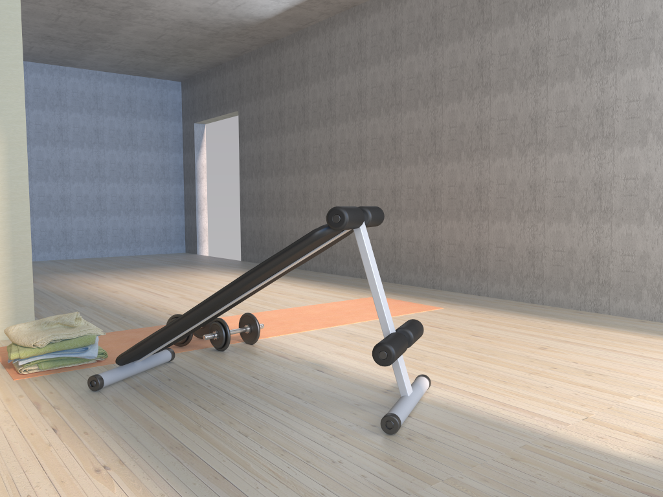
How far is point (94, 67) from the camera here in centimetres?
828

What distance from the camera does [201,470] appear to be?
64.3 inches

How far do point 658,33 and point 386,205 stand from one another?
8.77 ft

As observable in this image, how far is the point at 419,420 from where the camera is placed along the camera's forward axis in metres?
2.00

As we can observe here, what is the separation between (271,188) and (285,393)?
16.9ft

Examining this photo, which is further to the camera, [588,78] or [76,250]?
[76,250]

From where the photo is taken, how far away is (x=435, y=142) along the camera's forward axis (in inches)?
199

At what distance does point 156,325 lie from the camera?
3657mm

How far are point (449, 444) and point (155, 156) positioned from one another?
26.9ft

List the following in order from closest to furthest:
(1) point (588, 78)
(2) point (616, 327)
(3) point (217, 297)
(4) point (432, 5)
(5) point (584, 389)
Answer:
(3) point (217, 297)
(5) point (584, 389)
(2) point (616, 327)
(1) point (588, 78)
(4) point (432, 5)

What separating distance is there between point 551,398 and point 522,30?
3103mm

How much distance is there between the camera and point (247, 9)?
588cm

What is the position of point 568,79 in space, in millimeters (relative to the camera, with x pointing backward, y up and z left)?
(-4049, 1194, -1669)

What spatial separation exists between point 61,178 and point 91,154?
22.2 inches

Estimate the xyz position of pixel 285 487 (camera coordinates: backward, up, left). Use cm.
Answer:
(-153, -64, 12)

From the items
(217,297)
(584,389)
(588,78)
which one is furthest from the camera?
(588,78)

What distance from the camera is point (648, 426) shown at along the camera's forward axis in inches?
76.3

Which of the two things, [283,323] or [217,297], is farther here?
[283,323]

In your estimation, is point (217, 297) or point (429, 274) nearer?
point (217, 297)

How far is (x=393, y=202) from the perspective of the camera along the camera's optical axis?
18.1ft

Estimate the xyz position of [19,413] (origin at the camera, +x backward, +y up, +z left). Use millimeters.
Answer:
(-2103, -604, 1144)

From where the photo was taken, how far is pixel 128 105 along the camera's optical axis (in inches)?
346

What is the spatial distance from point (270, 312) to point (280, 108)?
3664 mm
